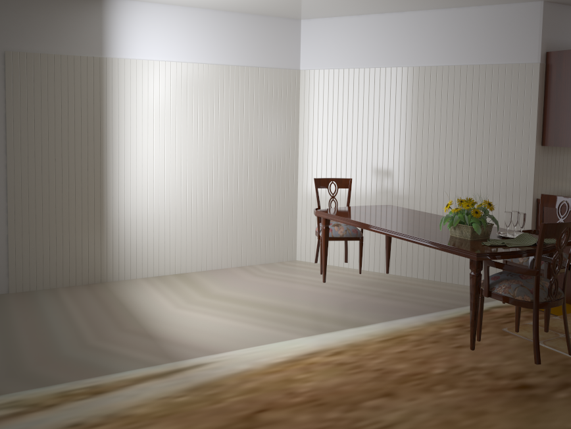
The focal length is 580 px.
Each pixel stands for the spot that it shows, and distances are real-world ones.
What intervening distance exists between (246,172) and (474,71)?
7.49 feet

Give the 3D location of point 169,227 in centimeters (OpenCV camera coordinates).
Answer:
(-107, 12, 535)

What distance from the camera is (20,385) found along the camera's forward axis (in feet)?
10.4

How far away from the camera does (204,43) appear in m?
5.25

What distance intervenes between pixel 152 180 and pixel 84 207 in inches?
24.8

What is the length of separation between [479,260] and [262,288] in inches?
90.8

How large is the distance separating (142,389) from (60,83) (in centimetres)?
273

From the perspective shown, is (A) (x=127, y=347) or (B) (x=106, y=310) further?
(B) (x=106, y=310)

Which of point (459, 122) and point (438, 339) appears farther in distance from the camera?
point (459, 122)

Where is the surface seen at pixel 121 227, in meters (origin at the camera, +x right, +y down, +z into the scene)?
(-1.45, 0.12, 5.12)

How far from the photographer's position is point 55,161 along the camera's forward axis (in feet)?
15.6

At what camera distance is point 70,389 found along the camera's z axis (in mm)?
3147

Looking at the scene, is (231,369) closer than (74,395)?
No

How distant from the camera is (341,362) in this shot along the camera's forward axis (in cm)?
360

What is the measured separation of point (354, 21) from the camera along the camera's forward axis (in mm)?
5459

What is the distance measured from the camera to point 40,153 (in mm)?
4689

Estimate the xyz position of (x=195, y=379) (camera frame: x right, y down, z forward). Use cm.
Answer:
(-50, 91, 332)

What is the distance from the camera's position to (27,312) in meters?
4.32

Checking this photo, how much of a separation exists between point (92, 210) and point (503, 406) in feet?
11.5

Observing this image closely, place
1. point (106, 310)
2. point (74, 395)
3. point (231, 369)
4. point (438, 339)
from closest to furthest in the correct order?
point (74, 395) → point (231, 369) → point (438, 339) → point (106, 310)

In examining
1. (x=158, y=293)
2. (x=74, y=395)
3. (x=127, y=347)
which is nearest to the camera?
(x=74, y=395)

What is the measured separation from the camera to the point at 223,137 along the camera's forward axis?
5475mm

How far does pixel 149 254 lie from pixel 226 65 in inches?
74.2
